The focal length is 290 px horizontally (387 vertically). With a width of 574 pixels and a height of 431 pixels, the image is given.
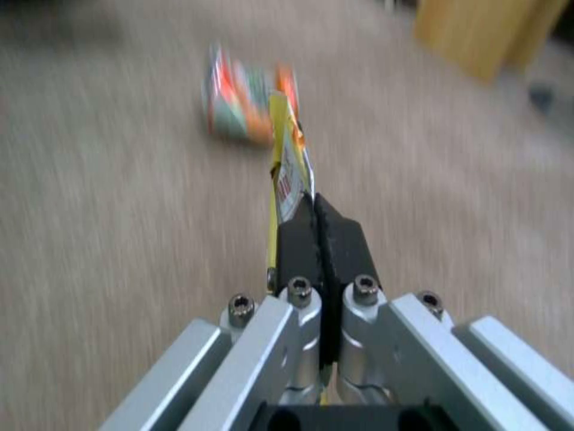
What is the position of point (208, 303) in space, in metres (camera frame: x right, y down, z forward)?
(-0.061, 0.051, 0.223)

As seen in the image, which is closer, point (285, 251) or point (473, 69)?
point (285, 251)

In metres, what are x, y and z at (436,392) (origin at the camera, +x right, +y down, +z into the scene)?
(0.033, 0.030, 0.064)

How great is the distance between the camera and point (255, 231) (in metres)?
0.27

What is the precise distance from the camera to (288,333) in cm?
7.9

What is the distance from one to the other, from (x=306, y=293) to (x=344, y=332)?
0.02 metres

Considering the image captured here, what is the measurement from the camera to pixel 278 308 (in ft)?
0.27

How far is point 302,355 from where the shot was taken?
0.298 feet

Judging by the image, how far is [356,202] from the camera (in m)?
0.33

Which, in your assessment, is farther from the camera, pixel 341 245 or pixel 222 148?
pixel 222 148

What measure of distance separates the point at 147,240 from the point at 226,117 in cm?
12.5

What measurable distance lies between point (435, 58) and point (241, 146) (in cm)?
71.9

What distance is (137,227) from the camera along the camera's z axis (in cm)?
24.4

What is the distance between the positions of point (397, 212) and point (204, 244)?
0.22 metres

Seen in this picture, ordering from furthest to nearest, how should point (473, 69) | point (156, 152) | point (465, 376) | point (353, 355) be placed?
point (473, 69) → point (156, 152) → point (353, 355) → point (465, 376)

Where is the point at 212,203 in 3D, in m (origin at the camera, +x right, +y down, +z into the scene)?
(-0.072, -0.009, 0.278)

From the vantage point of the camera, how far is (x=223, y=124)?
0.31 meters

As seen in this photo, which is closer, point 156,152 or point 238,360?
point 238,360

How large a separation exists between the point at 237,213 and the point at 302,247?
176 mm

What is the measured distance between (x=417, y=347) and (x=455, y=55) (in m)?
0.88

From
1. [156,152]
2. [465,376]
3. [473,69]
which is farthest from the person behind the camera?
[473,69]

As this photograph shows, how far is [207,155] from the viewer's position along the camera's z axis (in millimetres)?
315

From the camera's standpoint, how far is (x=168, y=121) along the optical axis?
0.34 metres
